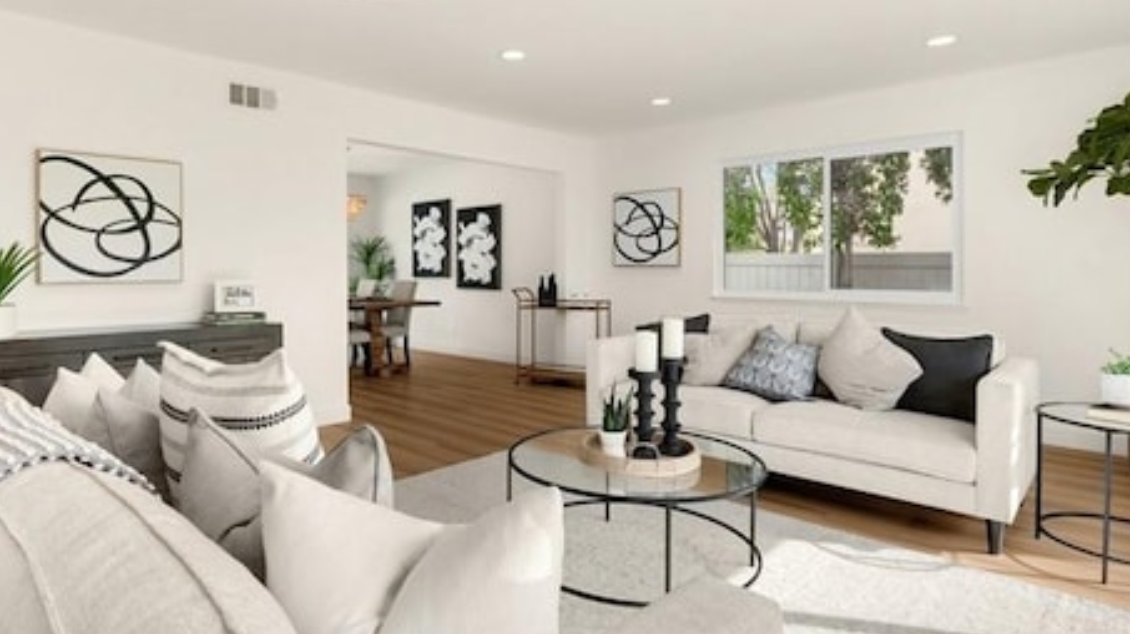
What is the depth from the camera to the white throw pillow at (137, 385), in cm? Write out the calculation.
Edges: (123, 383), (159, 408)
Physical size parallel to the image plane ~ 12.2 cm
Size in pixels = sqrt((159 - 123)**2 + (408 - 383)**2) = 44 px
Focal length ~ 710 px
Distance = focal length * physical size / size in pixels = 710 * 12.2 / 44 = 196.9 cm
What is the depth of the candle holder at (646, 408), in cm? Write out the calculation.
Edges: (644, 371), (645, 459)
Physical size parallel to the image plane ~ 31.3 cm
Size in pixels = sqrt((645 - 644)**2 + (459 - 371)**2) = 88 px
Distance = focal length * physical size / size in pixels = 710 * 31.3 / 88 = 252.5 cm
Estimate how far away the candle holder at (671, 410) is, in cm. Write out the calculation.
Edges: (673, 358), (676, 457)
Physical size parallel to the image plane ~ 35.5 cm
Size in pixels = sqrt((676 - 673)**2 + (457 - 358)**2) = 99 px
Distance = focal length * physical size / size in pixels = 710 * 35.5 / 99 = 254.6 cm
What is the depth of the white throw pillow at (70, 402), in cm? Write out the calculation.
Edges: (86, 376), (65, 427)
Physical size parallel to the image plane ~ 14.1 cm
Size in pixels = sqrt((86 - 65)**2 + (427 - 376)**2) = 55 px
Distance = focal length * physical size / size in pixels = 710 * 14.1 / 55 = 182.0 cm
